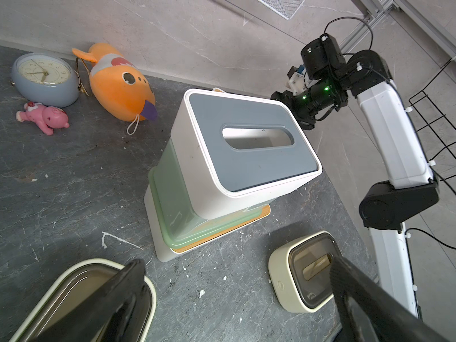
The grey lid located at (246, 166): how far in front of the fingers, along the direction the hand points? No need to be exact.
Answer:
11 centimeters.
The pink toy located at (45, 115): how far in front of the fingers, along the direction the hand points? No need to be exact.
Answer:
26 centimeters.
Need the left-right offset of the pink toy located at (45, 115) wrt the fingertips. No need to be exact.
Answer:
Left by 33 centimeters.
